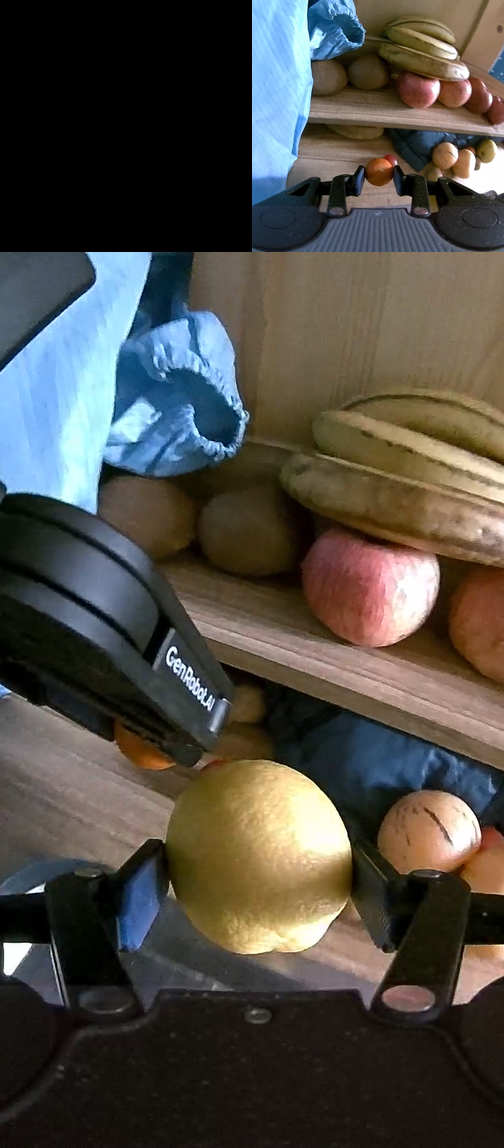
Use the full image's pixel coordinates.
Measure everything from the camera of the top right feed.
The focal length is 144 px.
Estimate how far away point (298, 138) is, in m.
0.184
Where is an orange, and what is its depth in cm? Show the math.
Pixel: (379, 172)
Edge pixels: (379, 158), (379, 186)
Size in the image = 186 − 158 = 28 px
Actual size ≈ 2.8 cm
Depth = focal length × actual size ÷ size in the image = 144 × 2.8 ÷ 28 = 14.4 cm
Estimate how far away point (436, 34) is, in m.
0.166
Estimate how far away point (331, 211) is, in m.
0.059
